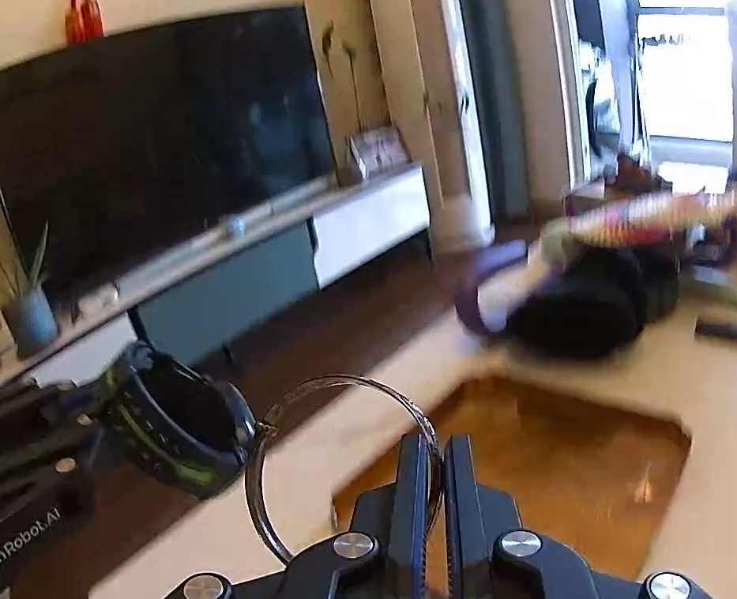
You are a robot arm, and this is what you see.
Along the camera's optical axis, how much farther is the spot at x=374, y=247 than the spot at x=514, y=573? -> 5.4 ft
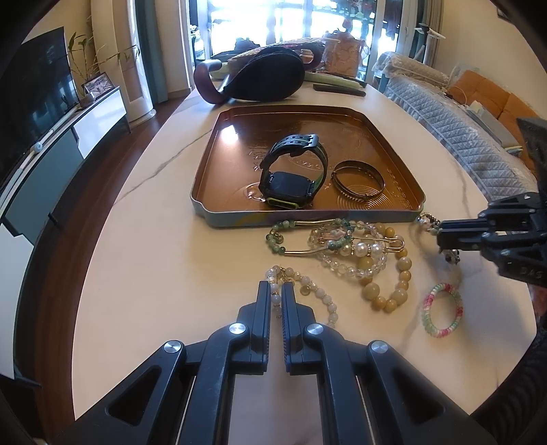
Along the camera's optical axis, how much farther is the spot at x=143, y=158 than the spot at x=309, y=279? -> 0.3 ft
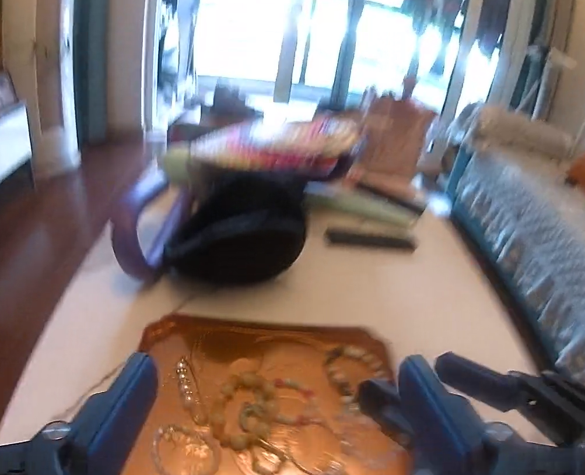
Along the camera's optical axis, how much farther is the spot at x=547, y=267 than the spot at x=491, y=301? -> 1.5 ft
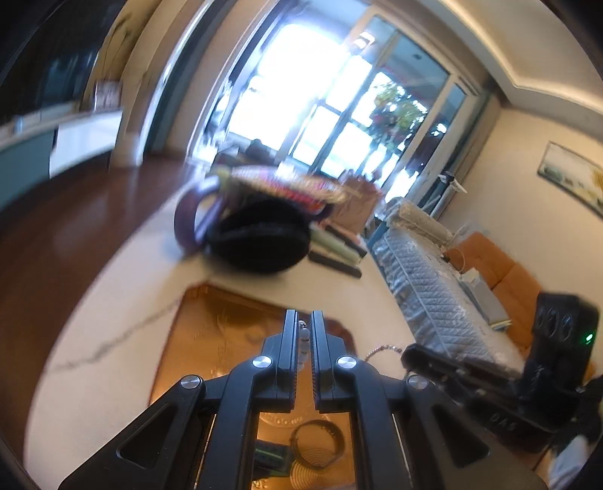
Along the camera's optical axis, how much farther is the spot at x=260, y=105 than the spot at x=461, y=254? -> 4.4 ft
